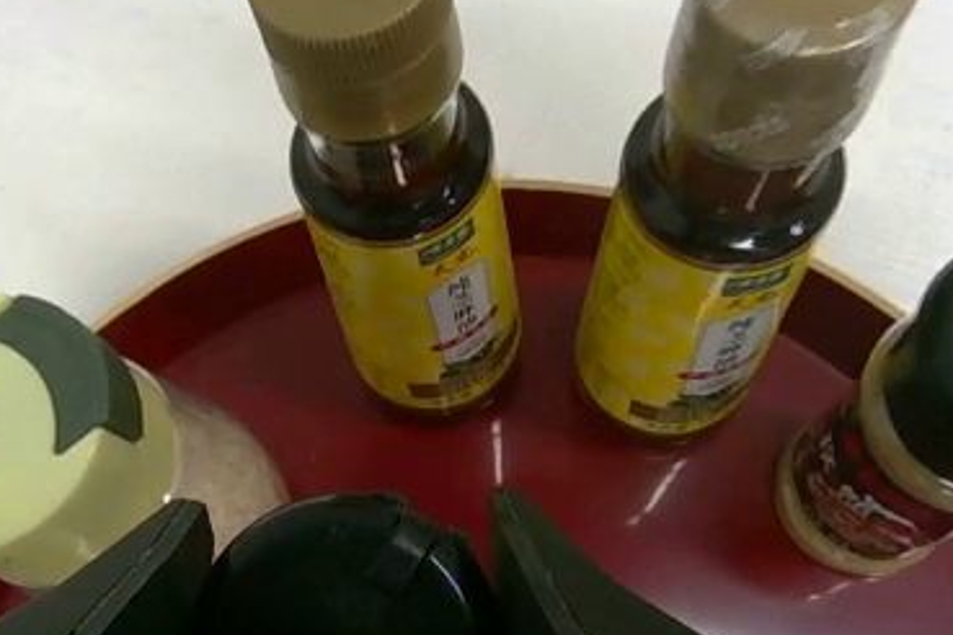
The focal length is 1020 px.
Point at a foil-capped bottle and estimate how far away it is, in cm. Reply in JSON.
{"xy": [755, 145], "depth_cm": 14.2}
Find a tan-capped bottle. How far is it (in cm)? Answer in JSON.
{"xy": [383, 145], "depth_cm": 15.9}
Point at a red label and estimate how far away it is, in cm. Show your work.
Location: (884, 489)
Opposite edges: (802, 433), (920, 549)
Apparent span = √((920 - 802)² + (549 - 433)²) = 165 px
True span ≈ 3.4 cm
Distance = focal length · true span / apparent span = 1020 · 3.4 / 165 = 21.0 cm
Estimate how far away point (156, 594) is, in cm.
11.4
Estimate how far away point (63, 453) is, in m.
0.17
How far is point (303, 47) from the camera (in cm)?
13.7
